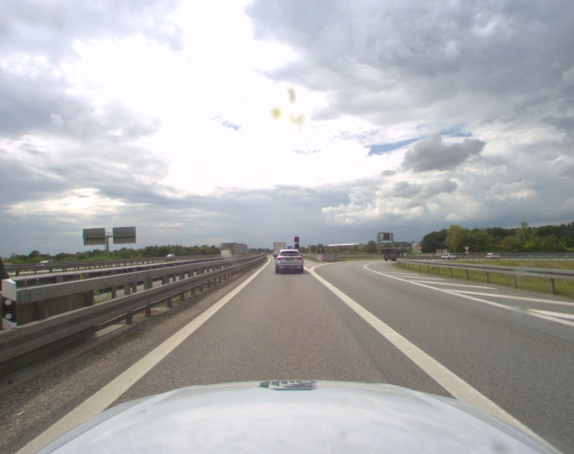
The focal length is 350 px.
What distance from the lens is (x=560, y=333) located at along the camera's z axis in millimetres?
5987

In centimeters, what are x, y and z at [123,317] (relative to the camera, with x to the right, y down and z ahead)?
(-335, 185, 702)

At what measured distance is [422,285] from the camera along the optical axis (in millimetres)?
14165

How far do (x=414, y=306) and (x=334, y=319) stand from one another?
107 inches

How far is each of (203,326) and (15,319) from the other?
3513mm

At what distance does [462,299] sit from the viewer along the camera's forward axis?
10.3 metres

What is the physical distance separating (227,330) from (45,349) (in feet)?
9.54

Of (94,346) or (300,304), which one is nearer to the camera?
(94,346)

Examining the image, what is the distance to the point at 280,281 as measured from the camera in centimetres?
1712

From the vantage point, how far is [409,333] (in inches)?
234

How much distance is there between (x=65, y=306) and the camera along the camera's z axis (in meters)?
5.47

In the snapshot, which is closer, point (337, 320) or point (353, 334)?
point (353, 334)

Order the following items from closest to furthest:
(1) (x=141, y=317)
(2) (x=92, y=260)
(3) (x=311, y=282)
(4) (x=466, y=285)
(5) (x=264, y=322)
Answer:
(5) (x=264, y=322), (1) (x=141, y=317), (4) (x=466, y=285), (3) (x=311, y=282), (2) (x=92, y=260)

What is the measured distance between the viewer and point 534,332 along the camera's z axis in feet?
20.1

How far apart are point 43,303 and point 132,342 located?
5.31 feet

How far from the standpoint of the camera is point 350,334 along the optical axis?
6.08m

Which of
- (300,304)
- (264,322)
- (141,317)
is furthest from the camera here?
(300,304)

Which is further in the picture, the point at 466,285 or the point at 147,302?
the point at 466,285

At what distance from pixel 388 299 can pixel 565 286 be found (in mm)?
8479

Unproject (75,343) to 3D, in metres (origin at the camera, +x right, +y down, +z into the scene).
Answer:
(-3.50, 1.91, 5.62)

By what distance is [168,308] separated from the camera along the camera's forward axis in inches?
392

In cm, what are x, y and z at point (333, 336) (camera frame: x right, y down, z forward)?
(83, 190, 601)

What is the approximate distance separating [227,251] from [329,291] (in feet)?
222
